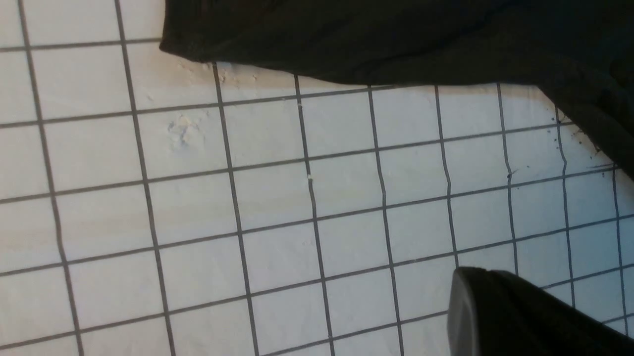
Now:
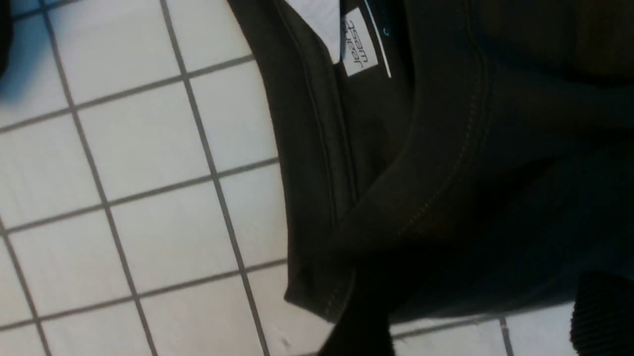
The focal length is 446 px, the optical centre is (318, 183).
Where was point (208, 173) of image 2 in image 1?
out of view
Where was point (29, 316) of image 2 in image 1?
out of view
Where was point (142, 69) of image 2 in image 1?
out of view
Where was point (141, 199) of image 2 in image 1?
out of view
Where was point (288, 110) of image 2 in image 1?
out of view
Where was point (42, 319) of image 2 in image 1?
out of view
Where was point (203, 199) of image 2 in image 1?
out of view
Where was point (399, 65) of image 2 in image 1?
out of view
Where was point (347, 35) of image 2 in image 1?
out of view
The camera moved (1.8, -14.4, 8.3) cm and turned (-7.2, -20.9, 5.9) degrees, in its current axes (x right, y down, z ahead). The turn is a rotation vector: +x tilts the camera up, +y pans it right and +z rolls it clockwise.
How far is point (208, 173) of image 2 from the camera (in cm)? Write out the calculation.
Same point in image 1: out of view, so can't triangulate
Depth by eye ≈ 18.2 cm
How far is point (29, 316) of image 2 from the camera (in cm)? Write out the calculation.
Same point in image 1: out of view, so can't triangulate
Depth by eye ≈ 19.9 cm
